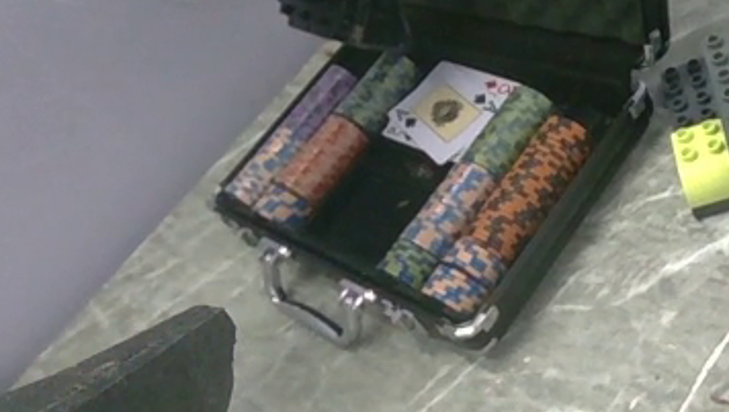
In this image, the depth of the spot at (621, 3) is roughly 0.56 metres.
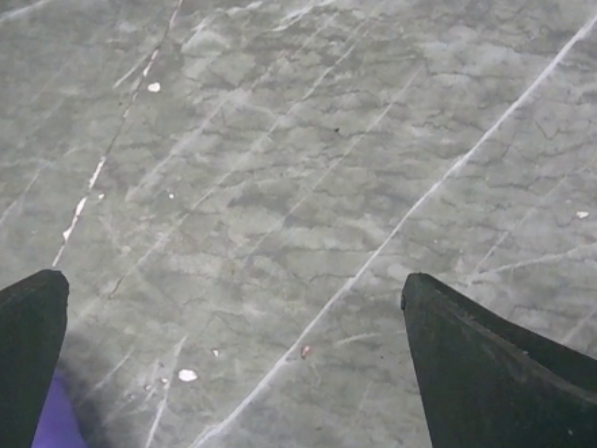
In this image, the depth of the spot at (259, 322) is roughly 0.25 metres.
